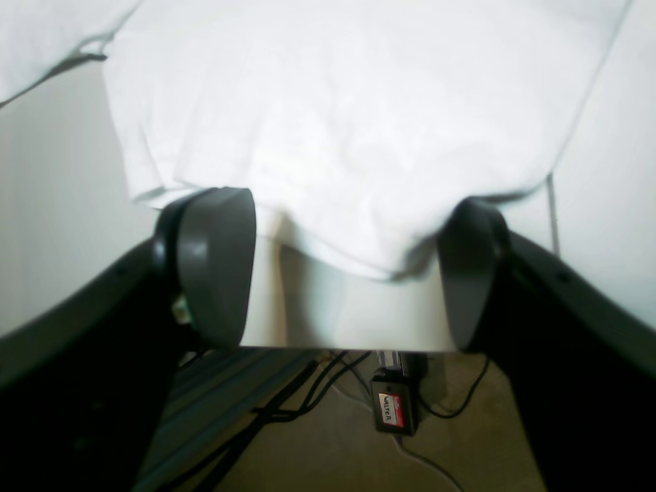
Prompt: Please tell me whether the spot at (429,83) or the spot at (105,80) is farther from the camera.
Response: The spot at (105,80).

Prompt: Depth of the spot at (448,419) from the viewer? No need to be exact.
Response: Around 858 mm.

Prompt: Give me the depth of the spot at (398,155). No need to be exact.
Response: Around 123 mm.

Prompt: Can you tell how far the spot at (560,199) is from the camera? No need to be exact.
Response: Around 105 mm.

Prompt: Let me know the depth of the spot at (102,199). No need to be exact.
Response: Around 191 mm.

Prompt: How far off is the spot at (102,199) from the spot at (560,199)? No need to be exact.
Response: Around 199 mm.

